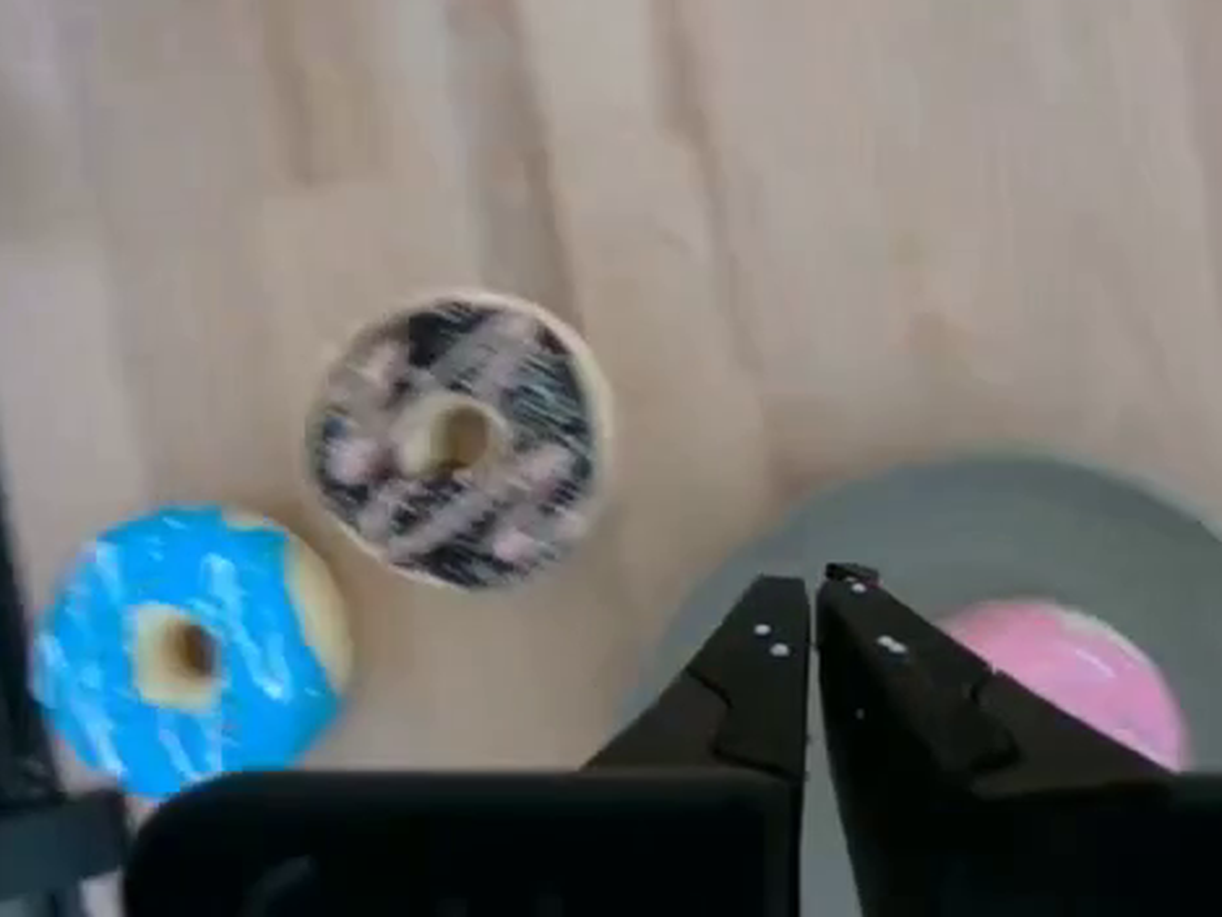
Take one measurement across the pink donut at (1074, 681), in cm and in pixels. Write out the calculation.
Physical span ≈ 6.3 cm
Edges: (978, 604), (1185, 727)
Span in the image = √((1185 − 978)² + (727 − 604)²) = 241 px
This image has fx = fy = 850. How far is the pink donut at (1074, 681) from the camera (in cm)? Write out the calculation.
Depth = focal length × physical span ÷ span in the image = 850 × 6.3 ÷ 241 = 22.2 cm
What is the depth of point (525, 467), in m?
0.222
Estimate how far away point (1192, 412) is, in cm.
24.1
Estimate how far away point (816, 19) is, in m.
0.241
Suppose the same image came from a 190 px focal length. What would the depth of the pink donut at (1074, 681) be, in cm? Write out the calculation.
Depth = focal length × physical span ÷ span in the image = 190 × 6.3 ÷ 241 = 5.0 cm
